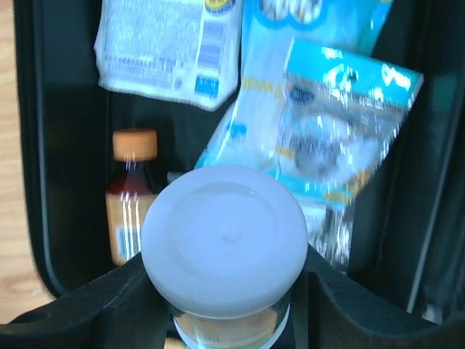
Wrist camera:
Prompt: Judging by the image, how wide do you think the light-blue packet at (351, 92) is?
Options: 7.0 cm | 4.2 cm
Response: 7.0 cm

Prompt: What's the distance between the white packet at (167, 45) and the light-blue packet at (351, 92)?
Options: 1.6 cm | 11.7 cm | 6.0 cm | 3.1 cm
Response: 11.7 cm

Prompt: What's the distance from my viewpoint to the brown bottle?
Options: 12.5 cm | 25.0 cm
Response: 25.0 cm

